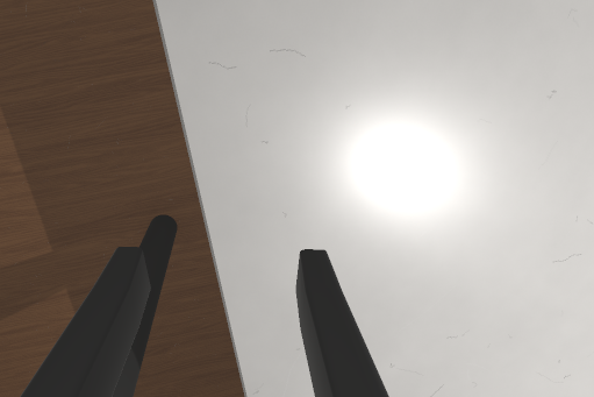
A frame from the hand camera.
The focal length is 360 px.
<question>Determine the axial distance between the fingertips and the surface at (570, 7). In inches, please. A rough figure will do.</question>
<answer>Around 6 inches.</answer>
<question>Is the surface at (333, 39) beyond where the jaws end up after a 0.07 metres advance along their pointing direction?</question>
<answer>Yes.</answer>
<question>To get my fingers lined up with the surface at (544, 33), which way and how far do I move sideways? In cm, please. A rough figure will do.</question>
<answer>Right 19 centimetres.</answer>
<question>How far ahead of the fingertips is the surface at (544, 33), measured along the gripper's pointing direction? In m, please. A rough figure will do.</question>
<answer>Around 0.16 metres.</answer>
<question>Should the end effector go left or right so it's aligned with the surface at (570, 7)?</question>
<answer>Right.</answer>
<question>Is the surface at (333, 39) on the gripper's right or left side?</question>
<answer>Right.</answer>
